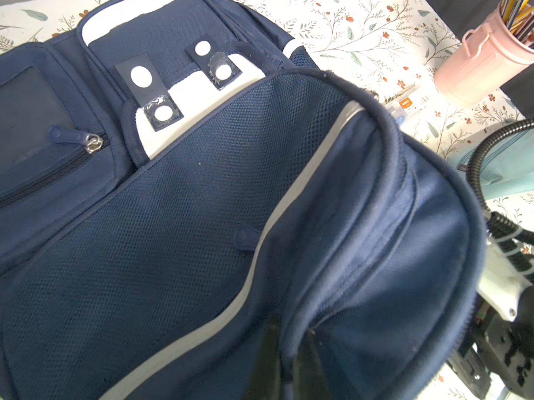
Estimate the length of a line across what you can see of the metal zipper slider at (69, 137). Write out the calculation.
True size ≈ 4.3 cm
Edges: (48, 132), (102, 146)
Size in the image = √((102 − 48)² + (146 − 132)²) = 56 px
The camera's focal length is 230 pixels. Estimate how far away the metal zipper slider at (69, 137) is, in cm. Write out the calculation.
Depth = focal length × true size / size in the image = 230 × 4.3 / 56 = 17.7 cm
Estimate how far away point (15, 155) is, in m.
0.17
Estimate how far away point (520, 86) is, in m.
0.46
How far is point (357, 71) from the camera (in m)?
0.39
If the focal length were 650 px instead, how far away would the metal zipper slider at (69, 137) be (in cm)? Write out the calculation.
Depth = focal length × true size / size in the image = 650 × 4.3 / 56 = 49.9 cm
